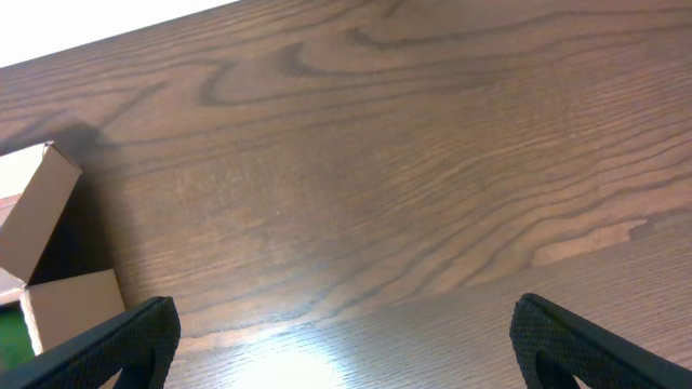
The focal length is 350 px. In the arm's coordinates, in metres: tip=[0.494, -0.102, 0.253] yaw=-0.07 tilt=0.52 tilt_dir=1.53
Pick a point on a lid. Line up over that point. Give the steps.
Lid: at (39, 174)
Going straight down, the gripper lands at: (349, 252)
Offset right in the image ≈ -0.275 m
Offset up in the image ≈ 0.070 m
Image right, in the arm's axes = (cos(yaw), sin(yaw)) = (cos(-0.07), sin(-0.07)) = (0.998, -0.070)
Image up, in the arm's axes = (-sin(yaw), cos(yaw)) = (0.070, 0.998)
Move = offset right * image right + offset up * image up = -0.275 * (0.998, -0.070) + 0.070 * (0.070, 0.998) = (-0.270, 0.089) m
Target = tip + move = (0.494, -0.102) + (-0.270, 0.089) = (0.224, -0.013) m
Distance to move = sqrt((-0.270)^2 + 0.089^2) = 0.284 m
Lined up to begin with (within 0.02 m)? 0.284 >= 0.02, so no
